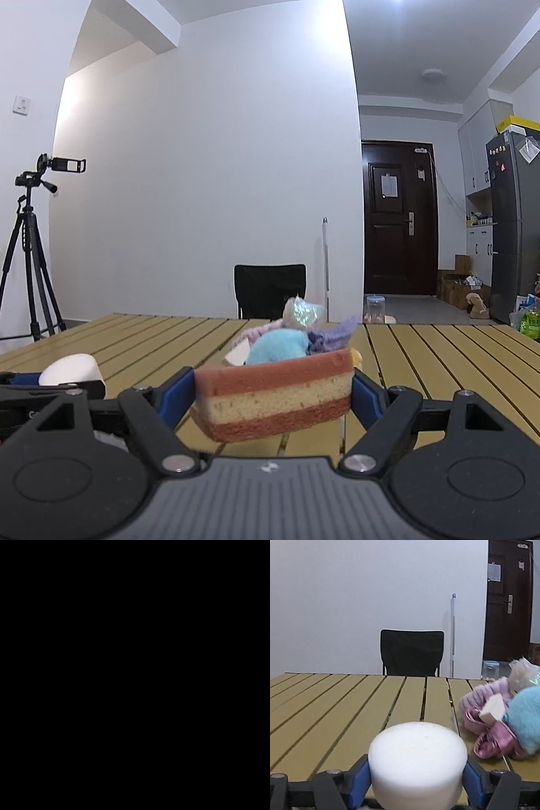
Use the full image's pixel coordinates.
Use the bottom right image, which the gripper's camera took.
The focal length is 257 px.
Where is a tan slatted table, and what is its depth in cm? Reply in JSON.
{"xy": [323, 722], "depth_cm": 42.2}
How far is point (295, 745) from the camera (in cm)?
33.9
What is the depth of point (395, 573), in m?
1.758
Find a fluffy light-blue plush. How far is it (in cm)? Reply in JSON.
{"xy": [536, 722], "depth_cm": 29.5}
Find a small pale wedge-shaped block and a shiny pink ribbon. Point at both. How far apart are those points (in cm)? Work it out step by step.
Small pale wedge-shaped block: pixel (491, 710), depth ≈ 33.4 cm
Shiny pink ribbon: pixel (491, 743), depth ≈ 30.5 cm
Difference across the image ≈ 4.0 cm
Depth difference = 33.4 - 30.5 = 2.9 cm
Total distance = √(difference across the image² + depth difference²) = √(4.0² + 2.9²) = 4.9 cm
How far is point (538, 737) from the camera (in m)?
0.290
